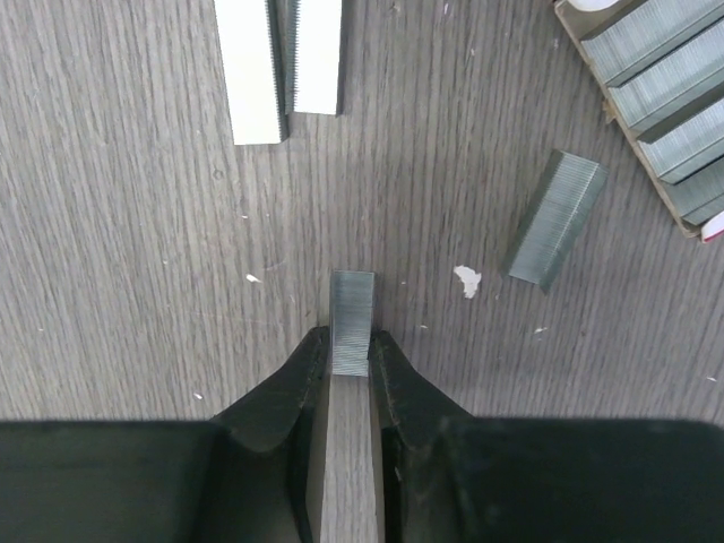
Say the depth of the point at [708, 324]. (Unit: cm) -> 14 cm
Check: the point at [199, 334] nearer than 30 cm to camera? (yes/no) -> yes
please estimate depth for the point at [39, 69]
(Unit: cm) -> 12 cm
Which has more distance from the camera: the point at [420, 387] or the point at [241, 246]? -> the point at [241, 246]
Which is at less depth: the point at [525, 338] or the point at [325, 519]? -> the point at [525, 338]
